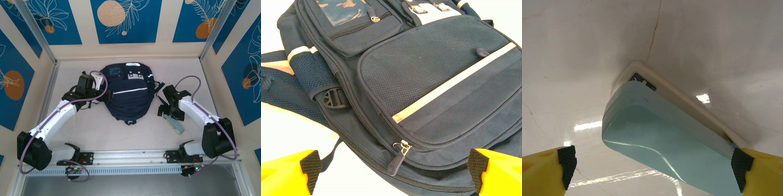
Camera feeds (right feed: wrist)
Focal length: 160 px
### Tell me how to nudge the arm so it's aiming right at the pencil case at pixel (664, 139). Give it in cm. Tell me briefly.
Move the gripper 0.6 centimeters right and 1.4 centimeters up.

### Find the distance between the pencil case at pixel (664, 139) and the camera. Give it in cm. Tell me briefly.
Maybe 8.6 centimeters.

